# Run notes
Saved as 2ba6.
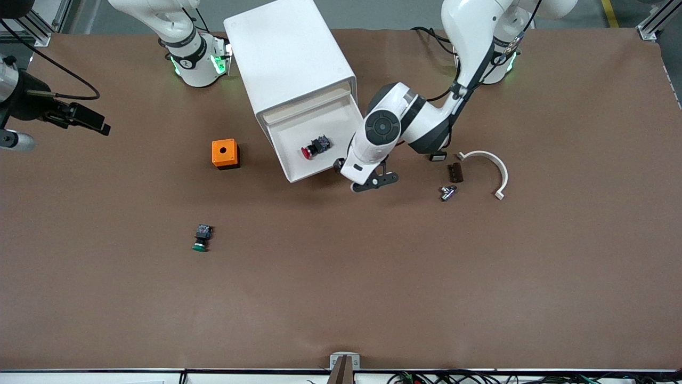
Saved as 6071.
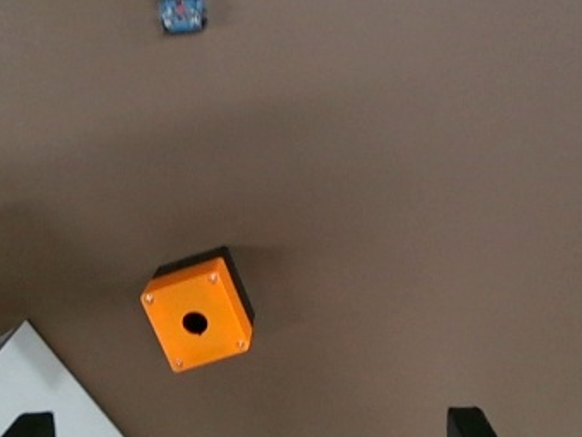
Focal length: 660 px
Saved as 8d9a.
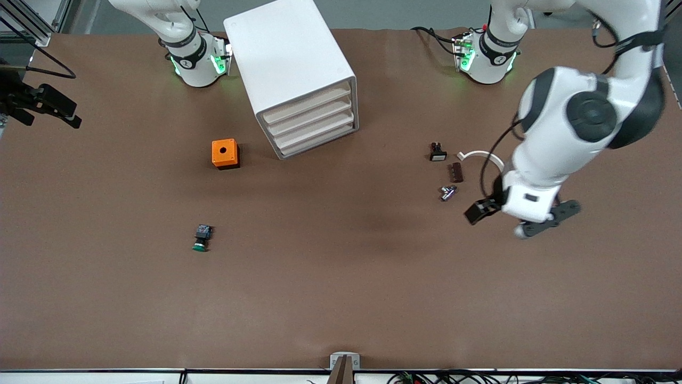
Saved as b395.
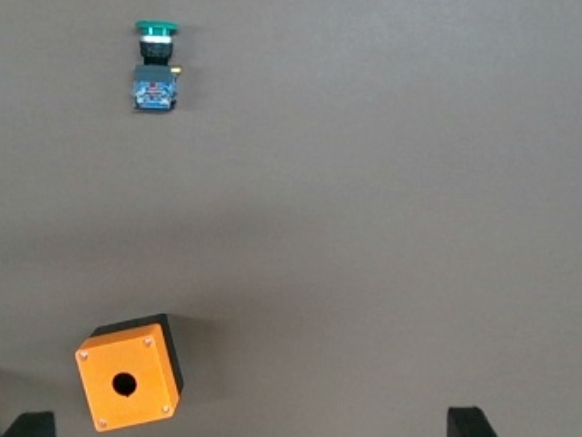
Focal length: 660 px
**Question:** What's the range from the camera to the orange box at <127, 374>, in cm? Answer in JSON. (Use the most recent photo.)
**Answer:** {"result_cm": 61.5}

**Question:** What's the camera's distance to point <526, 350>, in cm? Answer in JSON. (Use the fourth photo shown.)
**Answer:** {"result_cm": 65.8}

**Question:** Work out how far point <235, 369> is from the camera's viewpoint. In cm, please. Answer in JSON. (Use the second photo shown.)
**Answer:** {"result_cm": 66.6}

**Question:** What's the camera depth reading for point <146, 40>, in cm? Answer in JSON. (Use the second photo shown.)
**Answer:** {"result_cm": 56.4}

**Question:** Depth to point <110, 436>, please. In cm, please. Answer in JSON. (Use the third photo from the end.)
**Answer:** {"result_cm": 67.4}

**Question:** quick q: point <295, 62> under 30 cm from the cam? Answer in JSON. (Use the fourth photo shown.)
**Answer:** {"result": false}

